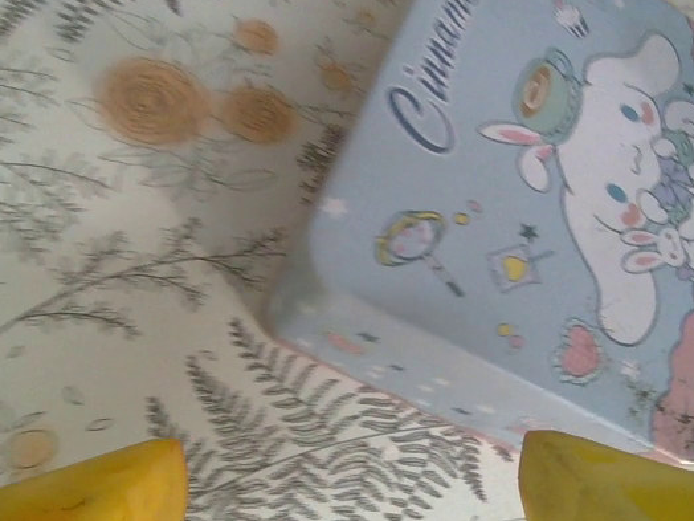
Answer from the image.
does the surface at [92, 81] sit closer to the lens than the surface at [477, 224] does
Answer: no
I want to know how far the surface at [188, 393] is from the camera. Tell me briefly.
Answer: Approximately 0.170 m.
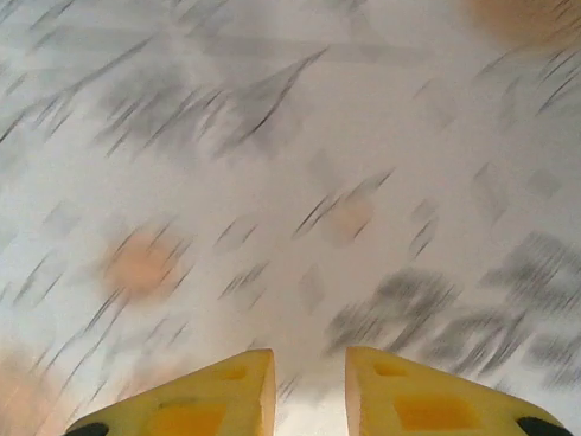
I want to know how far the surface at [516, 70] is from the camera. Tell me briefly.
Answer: Approximately 0.107 m.
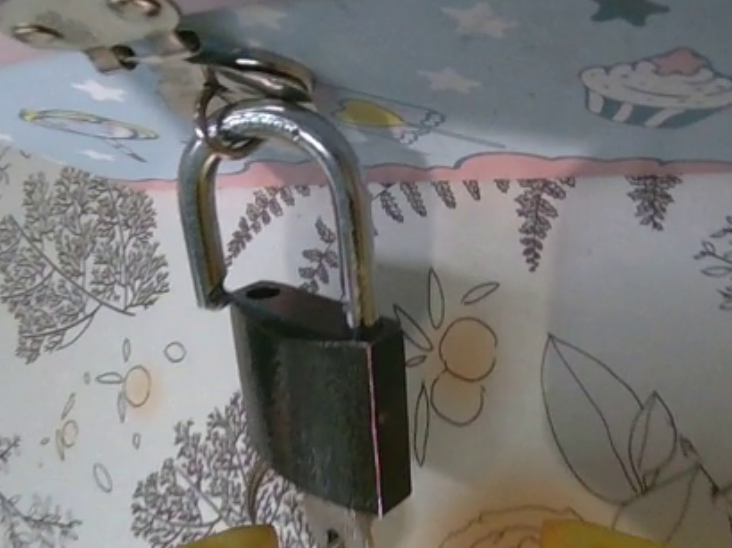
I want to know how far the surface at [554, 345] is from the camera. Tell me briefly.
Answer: Approximately 0.105 m.
